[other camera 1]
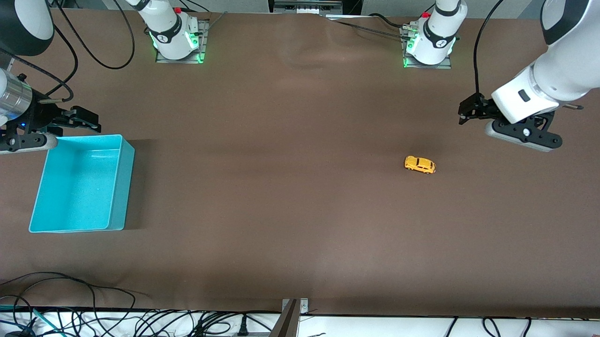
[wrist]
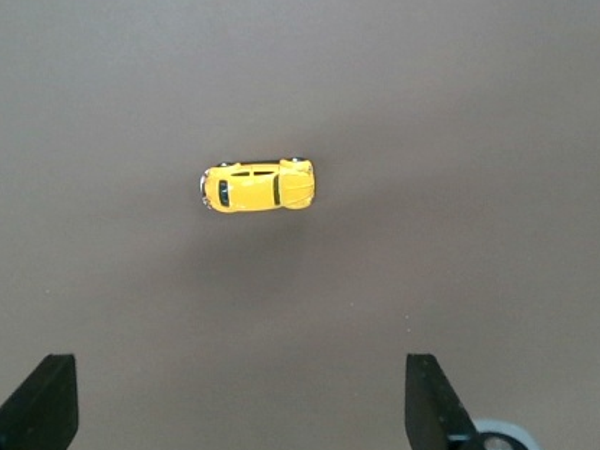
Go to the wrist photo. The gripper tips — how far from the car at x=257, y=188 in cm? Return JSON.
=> {"result_cm": 36.4}
